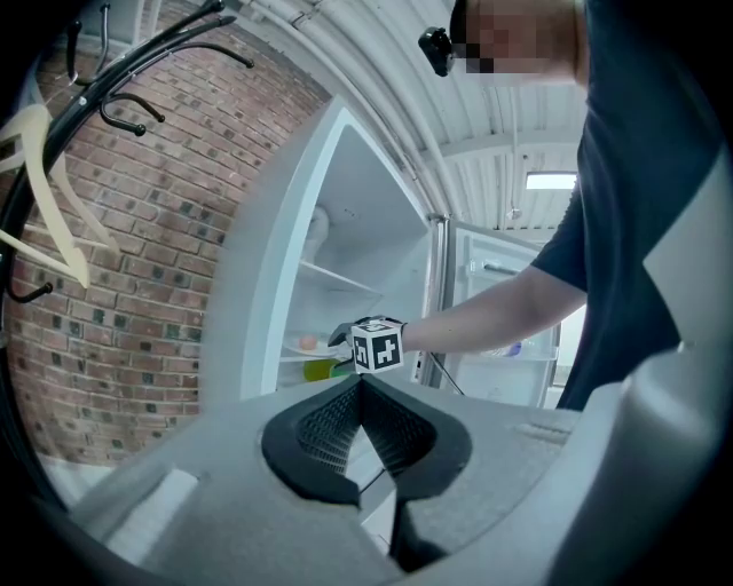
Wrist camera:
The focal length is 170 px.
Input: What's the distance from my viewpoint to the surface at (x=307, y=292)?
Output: About 674mm.
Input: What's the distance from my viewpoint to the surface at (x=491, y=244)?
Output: About 479mm.
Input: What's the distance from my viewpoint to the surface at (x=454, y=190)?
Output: About 1588mm.
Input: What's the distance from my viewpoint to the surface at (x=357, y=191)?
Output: About 397mm.
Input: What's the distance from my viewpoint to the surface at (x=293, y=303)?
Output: About 627mm.
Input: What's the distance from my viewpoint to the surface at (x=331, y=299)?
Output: About 721mm.
